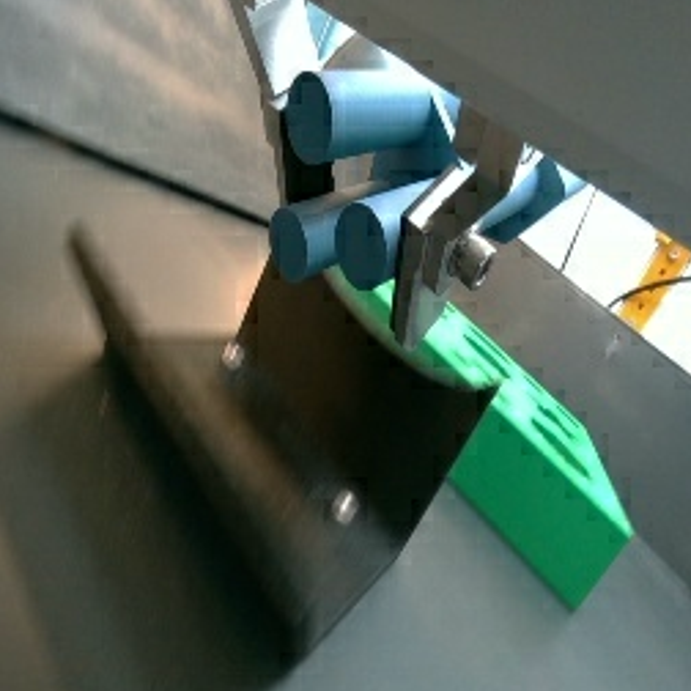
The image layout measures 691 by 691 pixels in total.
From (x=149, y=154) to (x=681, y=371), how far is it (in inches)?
22.83

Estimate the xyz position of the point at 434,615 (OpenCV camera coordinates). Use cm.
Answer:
(3.7, 8.4, 17.8)

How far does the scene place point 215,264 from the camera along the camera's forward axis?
0.302 m

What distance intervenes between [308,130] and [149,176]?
27.8cm

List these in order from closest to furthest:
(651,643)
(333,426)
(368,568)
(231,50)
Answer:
(368,568) → (333,426) → (651,643) → (231,50)

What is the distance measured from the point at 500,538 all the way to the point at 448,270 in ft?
0.676

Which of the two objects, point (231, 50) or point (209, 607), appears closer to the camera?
point (209, 607)

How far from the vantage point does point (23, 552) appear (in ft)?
0.332

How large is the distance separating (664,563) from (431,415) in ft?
1.520

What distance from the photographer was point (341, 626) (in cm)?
14.4

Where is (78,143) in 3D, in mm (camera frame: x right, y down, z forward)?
(-184, -104, 289)

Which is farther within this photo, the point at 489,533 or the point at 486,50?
the point at 489,533

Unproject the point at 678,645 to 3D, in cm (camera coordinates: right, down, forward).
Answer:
(25.2, 17.1, 32.7)

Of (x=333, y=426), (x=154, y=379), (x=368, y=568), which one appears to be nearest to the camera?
(x=154, y=379)

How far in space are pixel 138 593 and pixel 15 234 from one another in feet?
0.480

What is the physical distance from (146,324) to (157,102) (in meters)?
0.217

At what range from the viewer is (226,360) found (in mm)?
198

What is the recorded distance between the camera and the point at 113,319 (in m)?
0.130

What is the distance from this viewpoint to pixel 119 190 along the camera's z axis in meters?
0.288

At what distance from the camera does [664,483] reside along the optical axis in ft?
1.592

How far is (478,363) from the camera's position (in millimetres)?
334

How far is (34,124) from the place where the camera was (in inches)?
10.49

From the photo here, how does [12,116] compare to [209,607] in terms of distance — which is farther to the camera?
[12,116]
